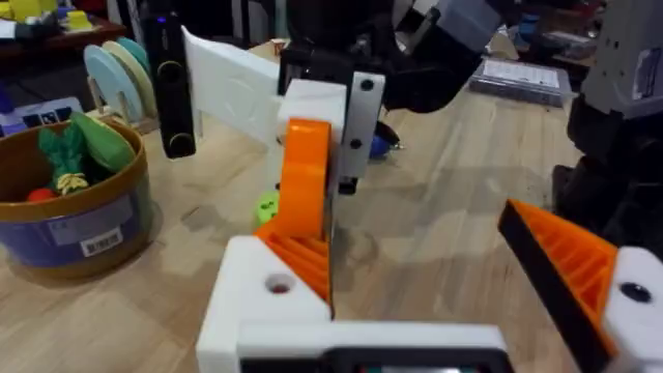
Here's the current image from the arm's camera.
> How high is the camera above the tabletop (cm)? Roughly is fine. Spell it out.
Twenty-eight centimetres.
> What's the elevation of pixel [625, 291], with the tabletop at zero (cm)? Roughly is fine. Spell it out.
Twenty-two centimetres.
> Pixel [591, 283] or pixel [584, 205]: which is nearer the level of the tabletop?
Pixel [584, 205].
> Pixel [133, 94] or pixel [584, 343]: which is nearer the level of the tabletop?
Pixel [133, 94].
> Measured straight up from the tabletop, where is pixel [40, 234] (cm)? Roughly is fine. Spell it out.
Seven centimetres.
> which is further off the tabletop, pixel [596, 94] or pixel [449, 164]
Pixel [596, 94].
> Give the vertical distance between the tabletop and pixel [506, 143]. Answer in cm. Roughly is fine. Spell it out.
Zero centimetres.
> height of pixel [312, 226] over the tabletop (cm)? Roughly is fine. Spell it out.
Eighteen centimetres.
